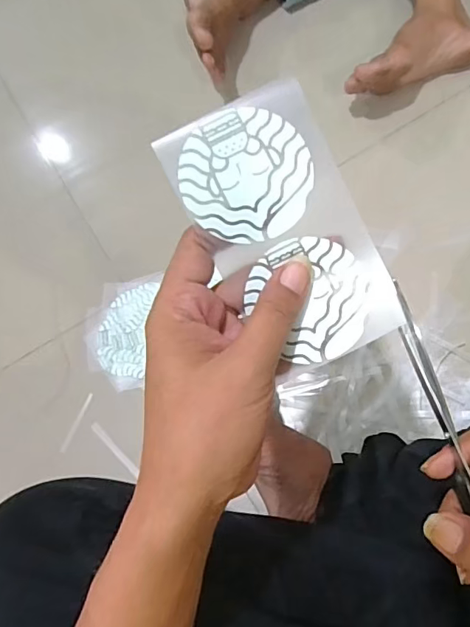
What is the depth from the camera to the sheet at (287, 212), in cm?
26.1
